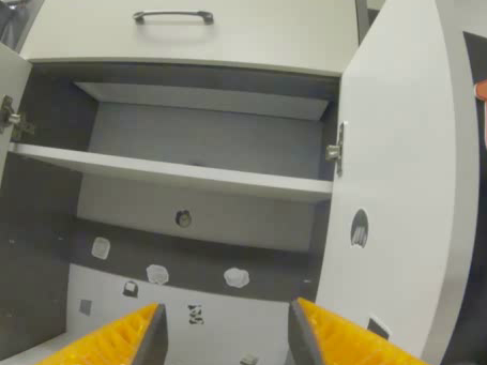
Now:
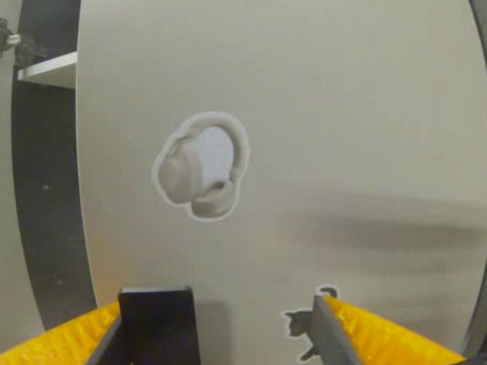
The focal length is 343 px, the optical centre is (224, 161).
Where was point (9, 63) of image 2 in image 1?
[7, 138]
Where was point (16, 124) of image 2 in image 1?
[3, 189]
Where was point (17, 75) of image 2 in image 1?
[10, 148]
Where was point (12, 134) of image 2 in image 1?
out of view
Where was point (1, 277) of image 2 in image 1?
out of view
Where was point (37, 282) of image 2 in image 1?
out of view
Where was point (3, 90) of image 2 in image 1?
out of view
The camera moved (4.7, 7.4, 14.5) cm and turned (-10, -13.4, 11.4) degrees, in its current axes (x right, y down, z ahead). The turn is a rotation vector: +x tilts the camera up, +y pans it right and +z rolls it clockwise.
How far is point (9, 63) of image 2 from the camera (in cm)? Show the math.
Same point in image 1: (7, 138)
Lens distortion: too large to triangulate
Depth ≈ 36.2 cm
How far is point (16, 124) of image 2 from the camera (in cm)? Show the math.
Same point in image 1: (3, 189)
Lens distortion: too large to triangulate
Depth ≈ 38.4 cm
